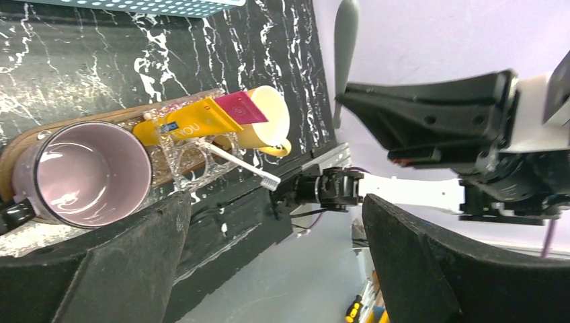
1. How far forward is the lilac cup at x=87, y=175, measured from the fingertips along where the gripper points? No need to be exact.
It's 0.10 meters.
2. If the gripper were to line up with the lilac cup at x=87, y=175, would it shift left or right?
From what I can see, left.
